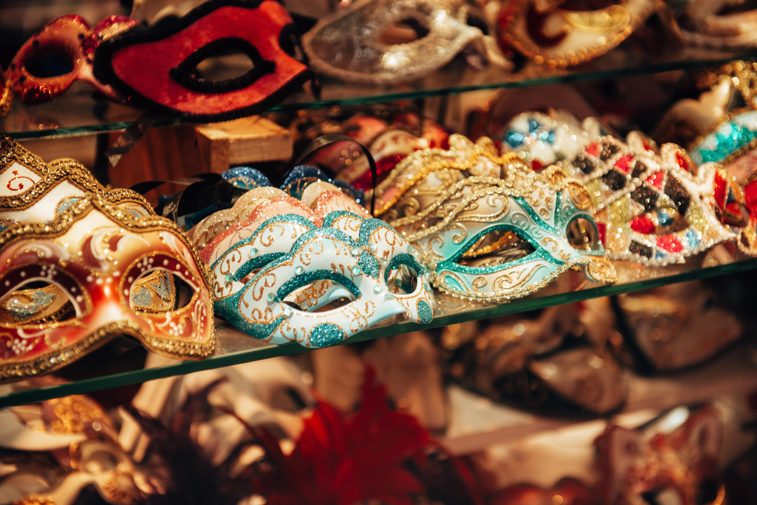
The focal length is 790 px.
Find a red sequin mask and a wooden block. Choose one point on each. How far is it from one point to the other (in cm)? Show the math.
Red sequin mask: pixel (69, 49), depth ≈ 58.6 cm
Wooden block: pixel (200, 149), depth ≈ 62.9 cm
Offset across the image ≈ 11.0 cm
Depth offset = 62.9 - 58.6 = 4.3 cm
Total distance = √(offset across the image² + depth offset²) = √(11.0² + 4.3²) = 11.8 cm
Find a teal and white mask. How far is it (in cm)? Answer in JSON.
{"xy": [319, 278], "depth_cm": 50.8}
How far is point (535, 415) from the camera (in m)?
0.887
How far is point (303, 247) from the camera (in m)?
0.504
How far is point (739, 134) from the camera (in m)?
0.736
